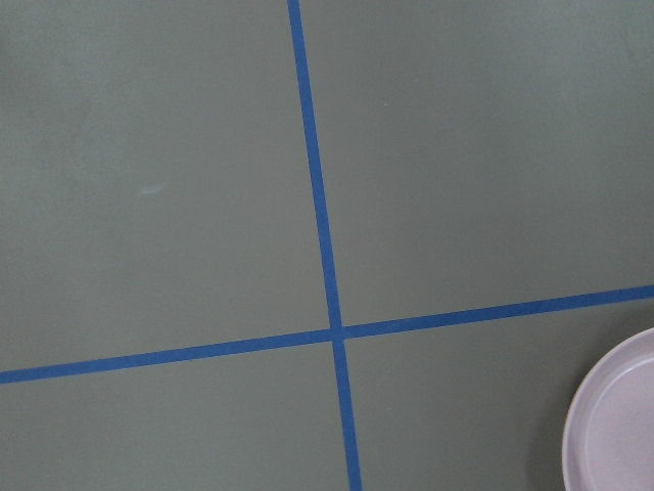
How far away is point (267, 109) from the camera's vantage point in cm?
41.4

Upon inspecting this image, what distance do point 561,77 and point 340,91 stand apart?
0.621ft

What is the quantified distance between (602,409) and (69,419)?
43.1 cm

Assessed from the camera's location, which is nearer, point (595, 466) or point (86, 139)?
point (595, 466)

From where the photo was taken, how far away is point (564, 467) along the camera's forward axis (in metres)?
0.344

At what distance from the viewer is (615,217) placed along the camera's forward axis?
39.2 centimetres

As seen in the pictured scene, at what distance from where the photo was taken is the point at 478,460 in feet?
1.239

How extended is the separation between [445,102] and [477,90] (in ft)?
0.098

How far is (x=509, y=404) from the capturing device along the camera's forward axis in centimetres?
38.1

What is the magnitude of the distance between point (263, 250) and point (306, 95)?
14.0 centimetres

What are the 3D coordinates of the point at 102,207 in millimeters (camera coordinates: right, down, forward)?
(-195, -35, 411)

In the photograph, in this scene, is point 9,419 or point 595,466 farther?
point 9,419

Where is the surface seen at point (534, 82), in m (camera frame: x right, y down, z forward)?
(0.178, -0.142, 0.406)

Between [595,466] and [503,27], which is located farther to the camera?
[503,27]

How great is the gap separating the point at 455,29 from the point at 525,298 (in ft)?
0.783

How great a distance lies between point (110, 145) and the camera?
41.7 centimetres

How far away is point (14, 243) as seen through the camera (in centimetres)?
41.1

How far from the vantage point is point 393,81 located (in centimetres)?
41.1

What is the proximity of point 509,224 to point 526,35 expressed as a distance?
6.57 inches

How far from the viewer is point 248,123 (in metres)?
0.413

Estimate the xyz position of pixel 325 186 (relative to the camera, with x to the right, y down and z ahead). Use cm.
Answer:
(-0.1, -5.2, 40.5)
